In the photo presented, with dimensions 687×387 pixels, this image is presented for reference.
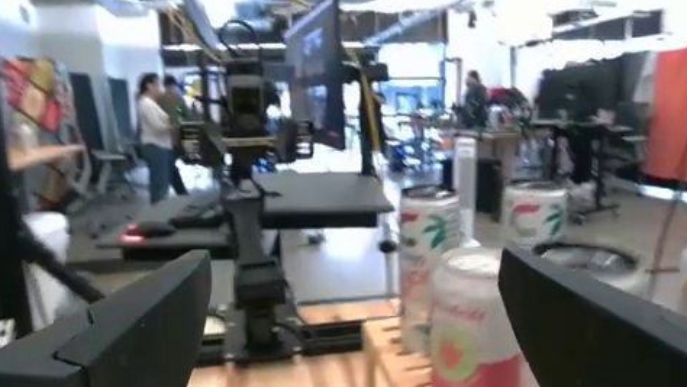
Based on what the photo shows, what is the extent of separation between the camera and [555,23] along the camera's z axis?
5405 millimetres

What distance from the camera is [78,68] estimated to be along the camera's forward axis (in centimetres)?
504.8

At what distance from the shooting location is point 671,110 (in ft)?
16.497

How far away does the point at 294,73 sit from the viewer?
4.921ft

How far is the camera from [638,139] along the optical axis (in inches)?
207.89

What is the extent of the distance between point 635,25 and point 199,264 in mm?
6417

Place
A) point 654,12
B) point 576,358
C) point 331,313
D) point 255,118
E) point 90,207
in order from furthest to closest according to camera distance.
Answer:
point 654,12 → point 90,207 → point 331,313 → point 255,118 → point 576,358

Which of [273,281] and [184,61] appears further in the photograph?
[184,61]

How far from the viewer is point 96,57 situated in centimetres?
511.2

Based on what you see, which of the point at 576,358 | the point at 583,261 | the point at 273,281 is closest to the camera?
the point at 576,358

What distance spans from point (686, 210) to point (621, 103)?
1245mm

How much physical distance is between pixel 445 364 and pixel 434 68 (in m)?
5.569

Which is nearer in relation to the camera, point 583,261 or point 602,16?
point 583,261

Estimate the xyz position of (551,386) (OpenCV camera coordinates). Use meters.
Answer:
(0.040, 0.037, 0.092)

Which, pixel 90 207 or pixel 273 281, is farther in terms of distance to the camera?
pixel 90 207

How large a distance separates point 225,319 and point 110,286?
284.4 cm

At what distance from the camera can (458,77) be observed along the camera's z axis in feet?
18.300

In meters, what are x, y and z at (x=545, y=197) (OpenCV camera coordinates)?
(0.187, 0.004, 0.444)

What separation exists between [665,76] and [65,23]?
6493 millimetres

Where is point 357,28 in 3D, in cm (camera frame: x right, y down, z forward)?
(15.5, -197.0, 555.6)

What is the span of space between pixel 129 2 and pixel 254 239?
5.393m

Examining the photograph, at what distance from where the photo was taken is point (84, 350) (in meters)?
0.059

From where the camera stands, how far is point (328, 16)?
1.143m
